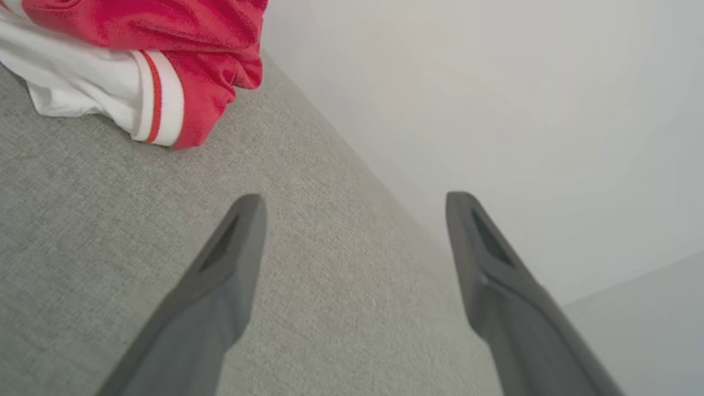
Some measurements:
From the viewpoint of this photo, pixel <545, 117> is 59.5 centimetres away.
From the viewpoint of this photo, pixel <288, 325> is 23.8 centimetres away.
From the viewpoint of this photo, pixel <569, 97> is 57.4 centimetres away.
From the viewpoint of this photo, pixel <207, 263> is 8.7 centimetres away.
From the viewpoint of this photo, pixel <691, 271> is 73.3 centimetres away.
